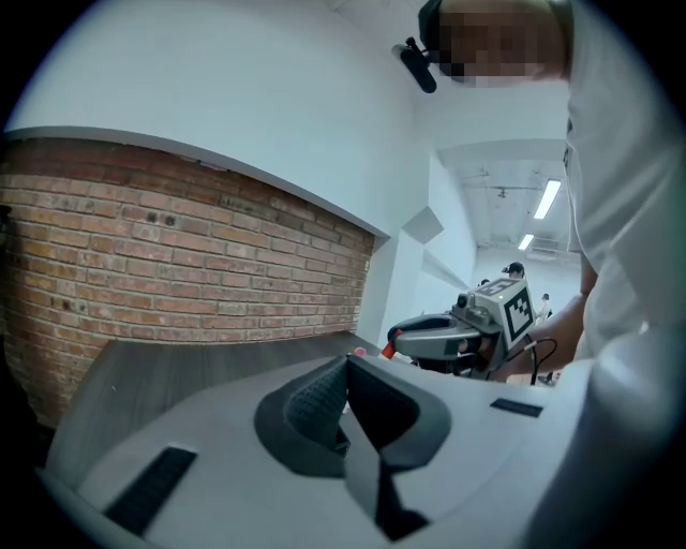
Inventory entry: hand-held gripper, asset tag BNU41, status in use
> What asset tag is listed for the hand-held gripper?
The hand-held gripper's asset tag is BNU41.
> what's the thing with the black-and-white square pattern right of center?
A hand-held gripper device with fiducial markers
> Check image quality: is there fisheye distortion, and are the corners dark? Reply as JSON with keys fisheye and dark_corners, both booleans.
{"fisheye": true, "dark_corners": true}
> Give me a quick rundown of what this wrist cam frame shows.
A fisheye view from a gripper, with its dark jaws in the lower middle above a dark tabletop. A person in a white top leans in on the right, holding a second gripper device with black-and-white square markers on it. Behind are a wall of brick and white paint on the left and a bright room with ceiling lights and a few people farther back.
> Is the surface at 233,233 or the point seen at 389,349 the nearer one? Answer in a sentence.
The nearer to the camera, of the surface at 233,233 and the point seen at 389,349, is the point seen at 389,349.
